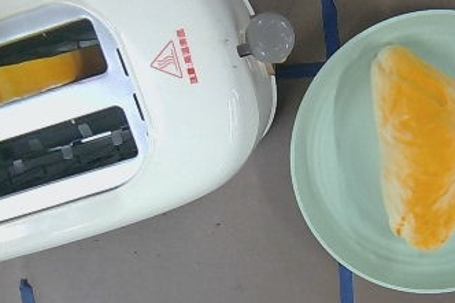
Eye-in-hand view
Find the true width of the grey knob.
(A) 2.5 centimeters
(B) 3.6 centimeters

A

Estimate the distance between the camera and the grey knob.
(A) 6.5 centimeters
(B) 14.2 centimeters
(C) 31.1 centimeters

C

